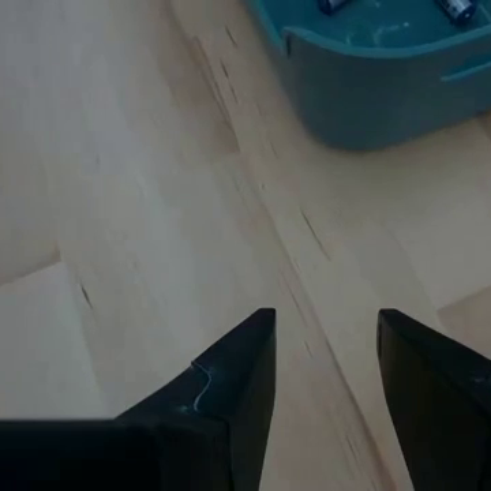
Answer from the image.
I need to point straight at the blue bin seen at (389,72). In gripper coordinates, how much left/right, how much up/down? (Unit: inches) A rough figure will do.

It's 1 in to the right and 2 in up in the gripper's frame.

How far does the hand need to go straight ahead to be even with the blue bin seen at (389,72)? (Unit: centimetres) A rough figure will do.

5 cm more.

